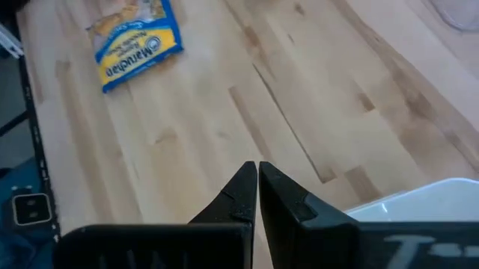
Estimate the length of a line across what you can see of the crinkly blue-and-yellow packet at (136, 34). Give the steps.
Physical span ≈ 13.3 cm
Endpoints: (95, 58), (173, 14)
Apparent span = √((173 - 95)² + (58 - 14)²) = 90 px
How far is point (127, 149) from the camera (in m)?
0.344
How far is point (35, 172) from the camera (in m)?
0.390
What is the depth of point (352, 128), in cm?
25.8
